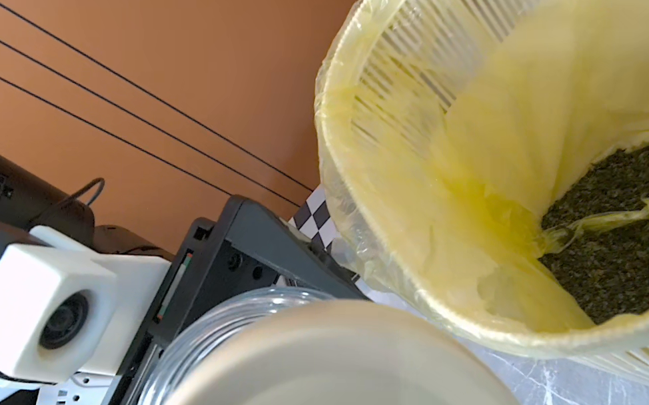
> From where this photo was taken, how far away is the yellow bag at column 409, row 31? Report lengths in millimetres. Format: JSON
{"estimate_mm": 304}
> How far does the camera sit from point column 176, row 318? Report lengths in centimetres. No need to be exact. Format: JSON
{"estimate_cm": 19}
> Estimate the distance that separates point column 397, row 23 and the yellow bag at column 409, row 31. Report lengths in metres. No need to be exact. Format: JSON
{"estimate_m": 0.01}
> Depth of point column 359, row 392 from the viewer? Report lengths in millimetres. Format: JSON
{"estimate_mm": 72}
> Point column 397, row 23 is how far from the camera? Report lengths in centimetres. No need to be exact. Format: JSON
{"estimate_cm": 30}
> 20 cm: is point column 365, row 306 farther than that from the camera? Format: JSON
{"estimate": false}
